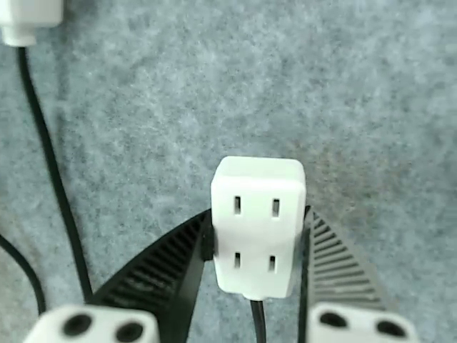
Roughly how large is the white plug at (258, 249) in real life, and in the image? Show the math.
Actual size ≈ 5.4 cm
Edge pixels: (258, 158), (258, 299)
Apparent size = 299 - 158 = 141 px
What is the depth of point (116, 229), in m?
0.164
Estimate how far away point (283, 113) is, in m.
0.126
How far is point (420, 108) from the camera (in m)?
0.114
